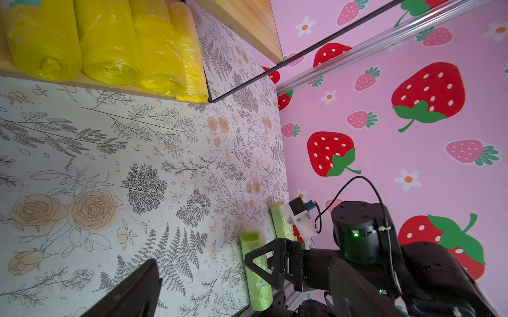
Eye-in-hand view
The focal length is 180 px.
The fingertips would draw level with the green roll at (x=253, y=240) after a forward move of 0.197 m.
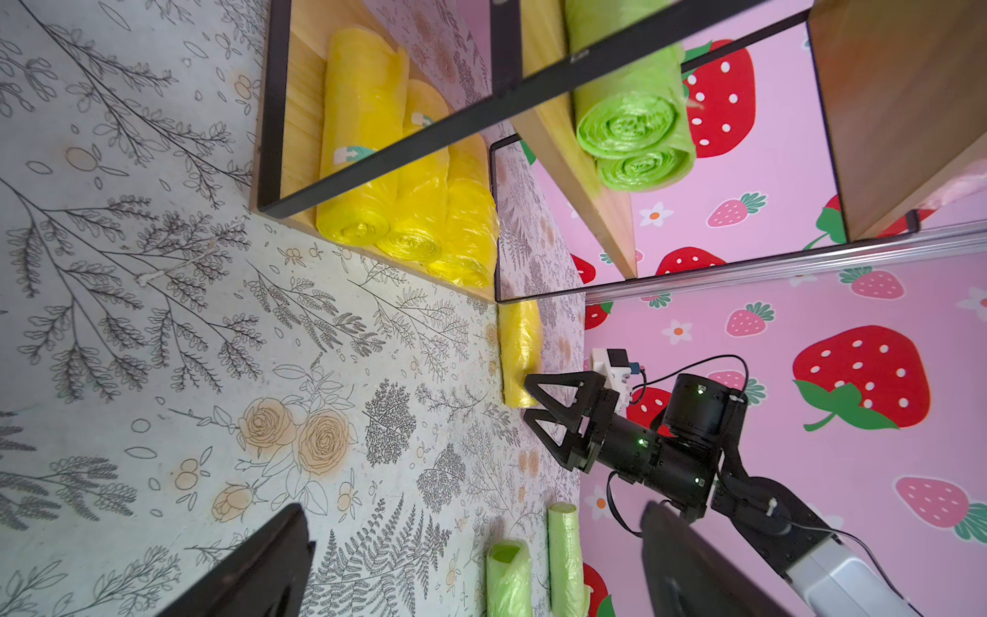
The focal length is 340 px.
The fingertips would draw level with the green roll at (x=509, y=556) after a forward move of 0.159 m.
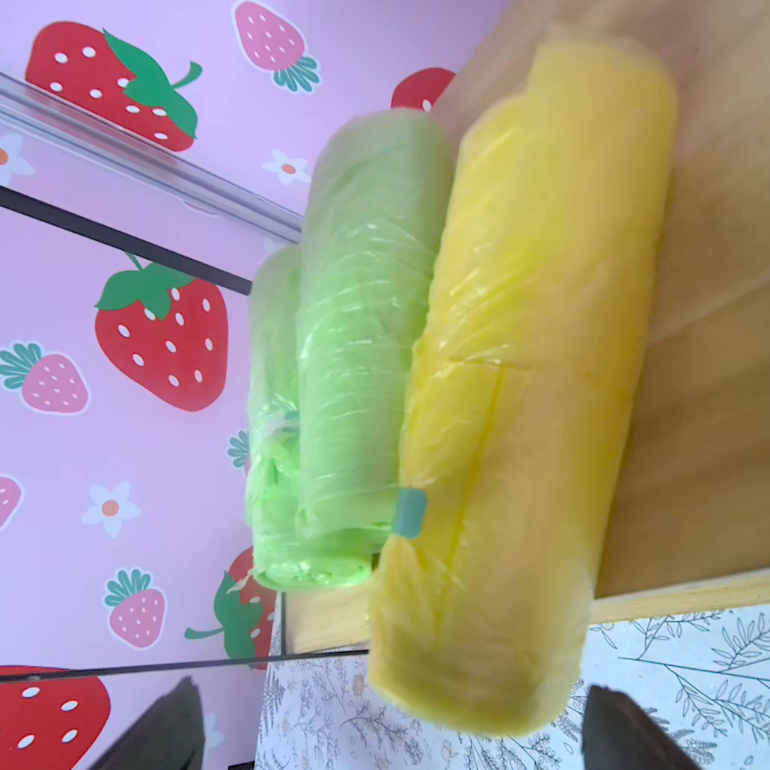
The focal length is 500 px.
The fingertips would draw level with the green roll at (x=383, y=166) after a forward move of 0.120 m.
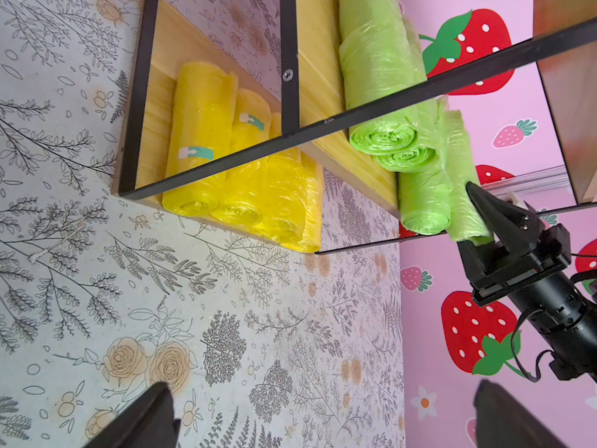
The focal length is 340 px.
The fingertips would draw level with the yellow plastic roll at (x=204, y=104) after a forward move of 0.237 m.
